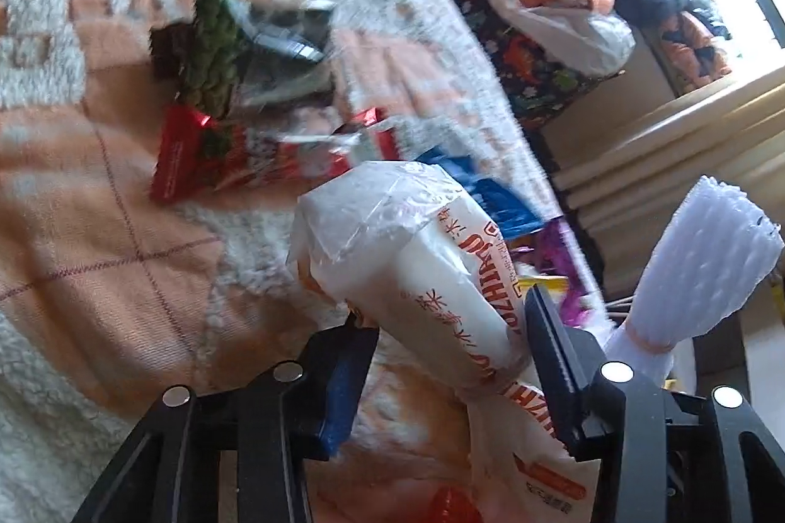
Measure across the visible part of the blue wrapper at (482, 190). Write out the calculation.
Real span ~ 6.8 cm
Edges: (433, 147), (530, 233)
Span in the image = sqrt((530 - 433)**2 + (233 - 147)**2) = 130 px
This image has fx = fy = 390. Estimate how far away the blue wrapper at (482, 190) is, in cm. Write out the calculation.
Depth = focal length * real span / span in the image = 390 * 6.8 / 130 = 20.4 cm
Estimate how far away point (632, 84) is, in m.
1.204
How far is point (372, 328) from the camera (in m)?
0.102
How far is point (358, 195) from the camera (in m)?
0.100
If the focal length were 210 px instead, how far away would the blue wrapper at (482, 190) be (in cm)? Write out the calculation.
Depth = focal length * real span / span in the image = 210 * 6.8 / 130 = 11.0 cm
